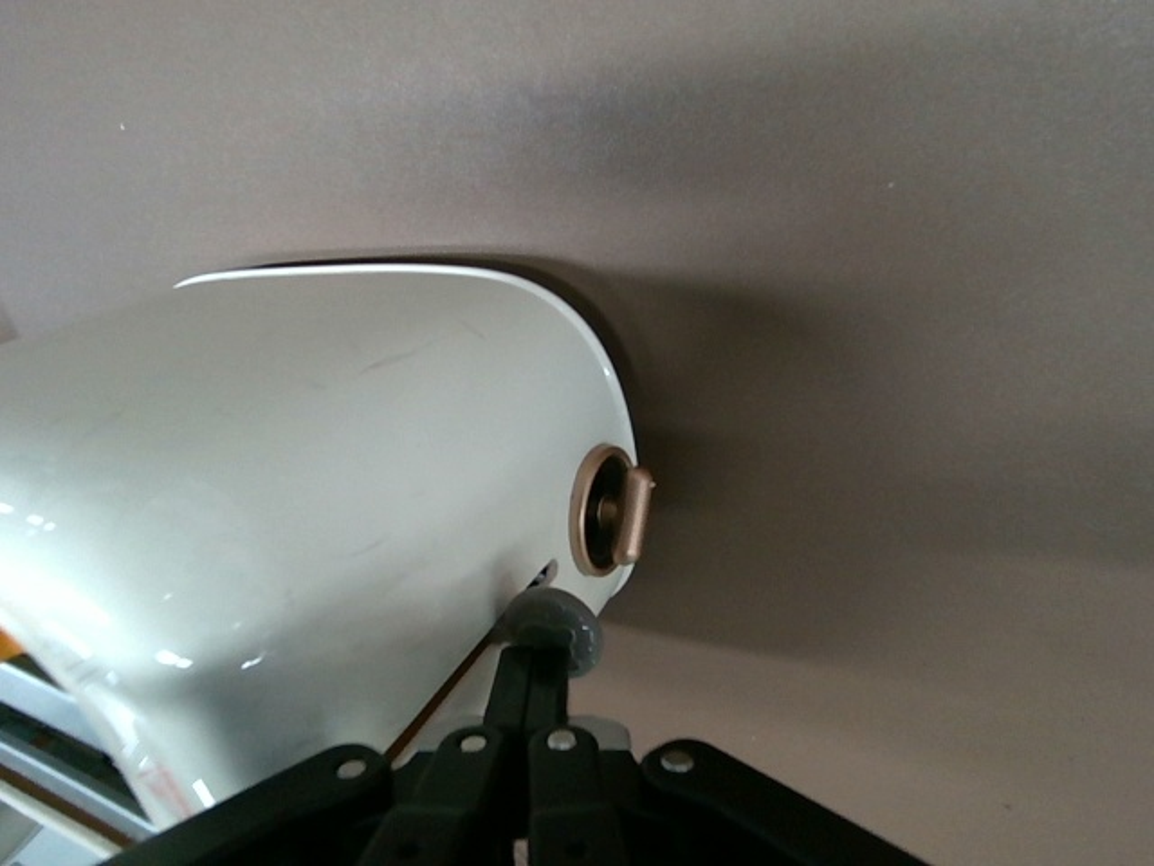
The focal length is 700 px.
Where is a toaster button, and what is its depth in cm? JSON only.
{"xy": [633, 516], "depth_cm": 20.6}
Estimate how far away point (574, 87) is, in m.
0.203
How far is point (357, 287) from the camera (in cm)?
22.0
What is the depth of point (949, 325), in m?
0.186
